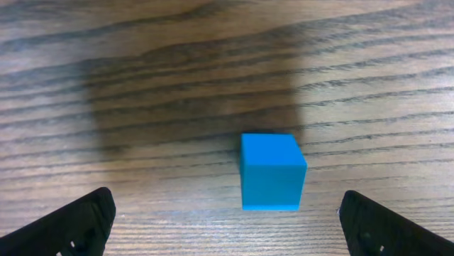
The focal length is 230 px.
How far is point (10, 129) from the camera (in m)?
0.11
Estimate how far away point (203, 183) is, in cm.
13.0
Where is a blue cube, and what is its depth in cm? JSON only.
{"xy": [273, 167], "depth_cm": 9.1}
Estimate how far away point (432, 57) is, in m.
0.10
